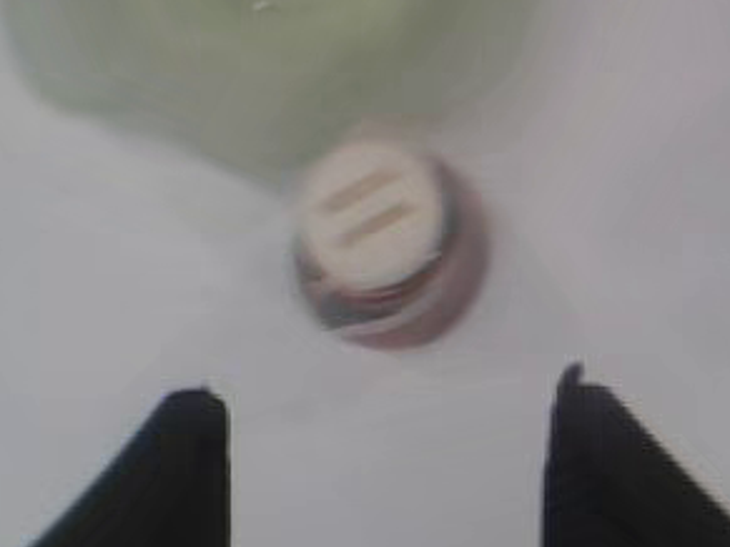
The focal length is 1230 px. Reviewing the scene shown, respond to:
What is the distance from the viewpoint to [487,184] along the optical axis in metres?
0.43

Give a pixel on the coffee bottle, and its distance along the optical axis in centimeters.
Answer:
[387,247], 26.4 centimeters

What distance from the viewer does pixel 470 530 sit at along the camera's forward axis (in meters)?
0.42

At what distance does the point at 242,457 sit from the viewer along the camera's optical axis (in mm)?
427

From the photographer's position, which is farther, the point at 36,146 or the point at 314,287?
the point at 36,146

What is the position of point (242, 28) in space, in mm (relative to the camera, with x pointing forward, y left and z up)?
(432, 44, 87)

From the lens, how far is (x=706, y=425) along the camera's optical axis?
0.42 meters

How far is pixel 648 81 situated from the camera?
0.42 m

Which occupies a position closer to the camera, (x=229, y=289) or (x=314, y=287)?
(x=314, y=287)

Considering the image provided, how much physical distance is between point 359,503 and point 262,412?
0.04 metres

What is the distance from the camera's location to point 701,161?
421mm

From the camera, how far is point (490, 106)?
0.43 meters

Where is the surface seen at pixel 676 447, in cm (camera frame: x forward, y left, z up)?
(41.6, -10.3, -5.7)

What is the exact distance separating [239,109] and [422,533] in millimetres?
154

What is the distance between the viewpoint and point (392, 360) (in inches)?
16.74

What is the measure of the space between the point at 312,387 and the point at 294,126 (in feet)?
0.29

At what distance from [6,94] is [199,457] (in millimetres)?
367
